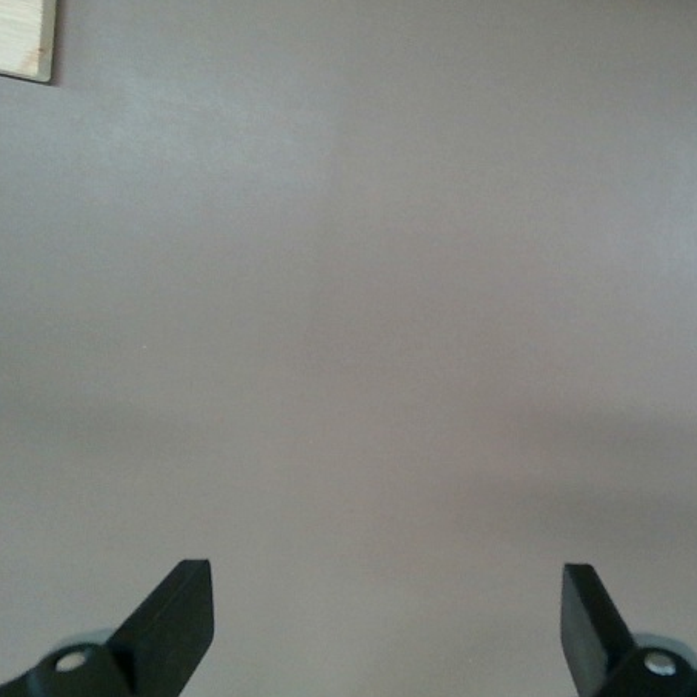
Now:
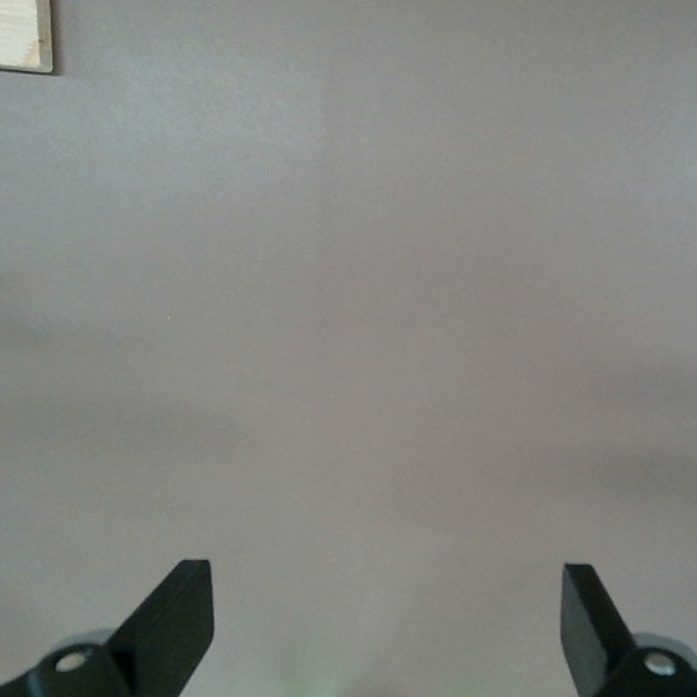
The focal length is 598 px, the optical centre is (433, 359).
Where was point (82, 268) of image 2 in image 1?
[55, 286]
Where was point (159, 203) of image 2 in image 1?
[148, 228]
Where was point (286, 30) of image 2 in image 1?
[302, 69]
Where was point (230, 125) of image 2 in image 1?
[233, 156]
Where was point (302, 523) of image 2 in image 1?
[265, 571]
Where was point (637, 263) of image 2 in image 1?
[627, 333]
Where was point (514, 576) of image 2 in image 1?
[481, 637]
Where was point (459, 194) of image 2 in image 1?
[460, 249]
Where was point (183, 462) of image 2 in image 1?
[143, 499]
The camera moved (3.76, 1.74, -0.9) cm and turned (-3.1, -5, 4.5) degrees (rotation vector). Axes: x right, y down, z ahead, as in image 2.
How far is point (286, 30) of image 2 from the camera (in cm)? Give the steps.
Same point in image 1: (302, 69)
Lens distortion: small
Corrected for the turn = (302, 69) rotated by (3.1, 5, -4.5) degrees = (329, 43)
Disparity in x = 329 - 286 = 43 px
Pixels from centre = 329 - 433 = -104 px
Depth = (focal length · move right - pixels from centre · move ahead) / disparity = (598 · 3.76 - (-104) · (-0.9)) / 43 = (2248.48 - 93.6) / 43 = 2154.88 / 43 = 50.1 cm
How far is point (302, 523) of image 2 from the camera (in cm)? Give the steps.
Same point in image 1: (265, 571)
Lens distortion: small
Corrected for the turn = (265, 571) rotated by (3.1, 5, -4.5) degrees = (338, 542)
Disparity in x = 338 - 302 = 36 px
Pixels from centre = 338 - 433 = -95 px
Depth = (focal length · move right - pixels from centre · move ahead) / disparity = (598 · 3.76 - (-95) · (-0.9)) / 36 = (2248.48 - 85.5) / 36 = 2162.98 / 36 = 60.1 cm
